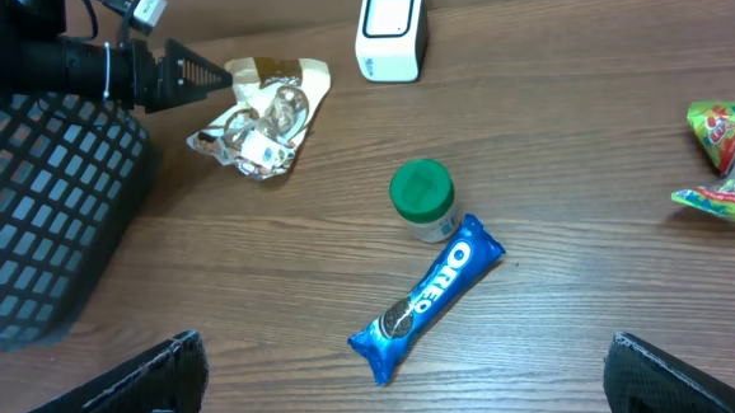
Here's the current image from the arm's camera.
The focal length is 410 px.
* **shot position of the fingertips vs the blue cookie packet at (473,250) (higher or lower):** lower
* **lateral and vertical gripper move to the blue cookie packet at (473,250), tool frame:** right by 7.1 cm; down by 15.3 cm
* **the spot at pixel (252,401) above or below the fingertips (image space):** below
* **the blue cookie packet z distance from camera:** 43.0 cm
